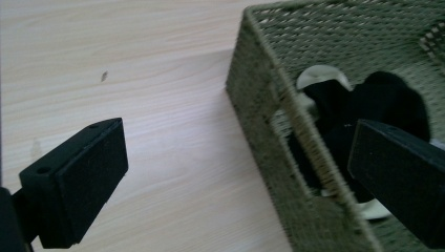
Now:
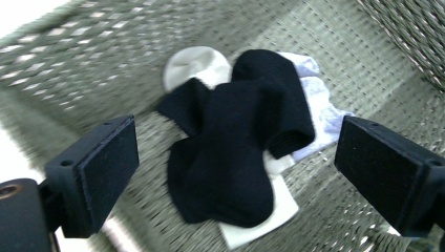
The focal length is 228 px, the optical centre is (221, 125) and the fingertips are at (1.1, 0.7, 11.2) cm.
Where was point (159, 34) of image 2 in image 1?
[310, 46]
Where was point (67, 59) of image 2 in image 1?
[271, 34]
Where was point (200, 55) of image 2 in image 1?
[329, 72]
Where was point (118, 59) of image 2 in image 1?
[283, 52]
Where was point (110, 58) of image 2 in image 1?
[282, 48]
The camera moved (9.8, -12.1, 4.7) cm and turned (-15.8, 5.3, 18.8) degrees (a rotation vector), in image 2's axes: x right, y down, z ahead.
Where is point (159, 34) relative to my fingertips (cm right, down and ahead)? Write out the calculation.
In image 1: (310, 46)
Lens distortion: small
Without the rotation = (310, 46) rotated by (15.8, -5.3, -18.8) degrees = (254, -56)
Shift in x = 254 - 159 = 95 px
Pixels from centre = 254 - 221 = 33 px
Depth = (focal length * move right - pixels from centre * move ahead) / shift = (228 * 9.8 - 33 * 4.7) / 95 = (2234.4 - 155.1) / 95 = 2079.3 / 95 = 21.9 cm
Right of the camera = (x - centre x) * depth / focal length = (159 - 221) * 21.9 / 228 = -6.0 cm
Down from the camera = (y - centre y) * depth / focal length = (34 - 125) * 21.9 / 228 = -8.7 cm
Offset = (right, down, depth) - fingertips = (-6.0, -8.7, 21.9) - (1.1, 0.7, 11.2) = (-7.1, -9.4, 10.7) cm
Is that point where the fingertips would close? no
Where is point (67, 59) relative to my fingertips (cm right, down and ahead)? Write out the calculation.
In image 1: (271, 34)
Lens distortion: small
Without the rotation = (271, 34) rotated by (15.8, -5.3, -18.8) degrees = (208, -58)
Shift in x = 208 - 67 = 141 px
Pixels from centre = 208 - 221 = -13 px
Depth = (focal length * move right - pixels from centre * move ahead) / shift = (228 * 9.8 - (-13) * 4.7) / 141 = (2234.4 - (-61.1)) / 141 = 2295.5 / 141 = 16.3 cm
Right of the camera: about -11.2 cm
Down from the camera: about -4.8 cm
Offset = (right, down, depth) - fingertips = (-11.2, -4.8, 16.3) - (1.1, 0.7, 11.2) = (-12.3, -5.5, 5.1) cm
Is that point where the fingertips would close? no
